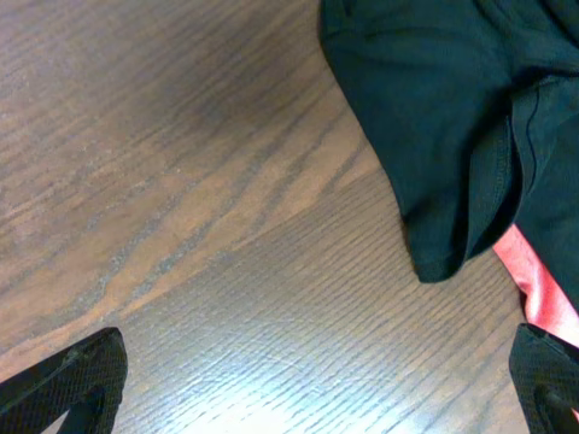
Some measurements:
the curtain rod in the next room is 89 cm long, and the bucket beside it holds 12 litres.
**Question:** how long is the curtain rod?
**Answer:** 89 cm

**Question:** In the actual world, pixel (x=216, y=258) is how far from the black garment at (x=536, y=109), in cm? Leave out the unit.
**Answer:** 21.5

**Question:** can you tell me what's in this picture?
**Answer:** a dark piece of fabric and a bit of pinkish-red cloth lie on a brown wood-grain surface, with black gripper tips at the bottom corners.

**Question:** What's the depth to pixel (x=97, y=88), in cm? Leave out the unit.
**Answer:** 24.9

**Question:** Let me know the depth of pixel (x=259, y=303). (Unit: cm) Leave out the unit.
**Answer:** 24.1

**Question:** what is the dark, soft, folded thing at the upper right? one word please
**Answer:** cloth

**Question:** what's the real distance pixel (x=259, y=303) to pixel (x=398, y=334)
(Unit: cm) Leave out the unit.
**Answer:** 8.9

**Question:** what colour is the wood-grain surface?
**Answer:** brown

